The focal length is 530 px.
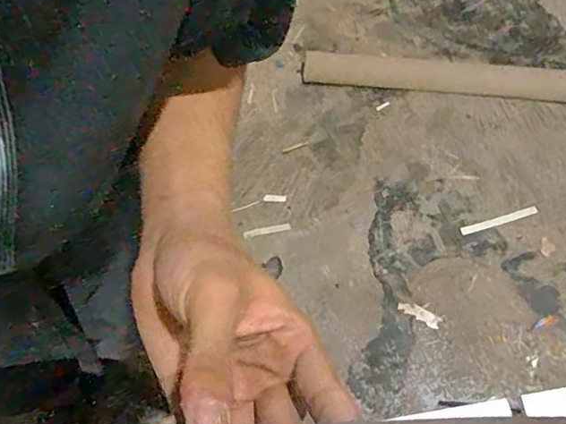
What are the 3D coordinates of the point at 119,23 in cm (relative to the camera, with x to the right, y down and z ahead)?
(-7.8, -9.2, 27.2)

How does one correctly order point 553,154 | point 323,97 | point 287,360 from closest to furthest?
point 287,360
point 553,154
point 323,97

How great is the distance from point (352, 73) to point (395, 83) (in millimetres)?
130

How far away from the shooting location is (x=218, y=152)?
32.1cm

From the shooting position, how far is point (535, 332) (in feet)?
3.91

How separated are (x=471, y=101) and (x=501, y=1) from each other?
1.304 feet

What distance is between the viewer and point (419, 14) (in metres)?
1.62

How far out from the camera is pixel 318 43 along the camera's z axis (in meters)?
1.60

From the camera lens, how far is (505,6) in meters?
1.58

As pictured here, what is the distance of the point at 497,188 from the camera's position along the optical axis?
1.34 m

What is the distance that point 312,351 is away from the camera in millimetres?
232

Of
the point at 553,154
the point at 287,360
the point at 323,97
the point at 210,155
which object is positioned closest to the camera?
the point at 287,360

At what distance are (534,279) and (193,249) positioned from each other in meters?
1.20

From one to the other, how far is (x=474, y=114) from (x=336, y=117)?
1.261ft

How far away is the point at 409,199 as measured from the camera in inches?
53.81

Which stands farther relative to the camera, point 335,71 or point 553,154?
point 335,71

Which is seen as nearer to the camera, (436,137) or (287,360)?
(287,360)

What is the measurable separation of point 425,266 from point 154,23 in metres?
1.14

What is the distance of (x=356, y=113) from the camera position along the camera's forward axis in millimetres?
1500

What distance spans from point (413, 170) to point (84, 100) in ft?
3.91

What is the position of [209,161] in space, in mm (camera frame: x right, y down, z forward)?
(-41, -29, 314)

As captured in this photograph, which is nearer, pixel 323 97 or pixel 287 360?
pixel 287 360

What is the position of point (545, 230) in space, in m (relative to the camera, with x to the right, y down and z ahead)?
(0.667, 0.046, 1.284)
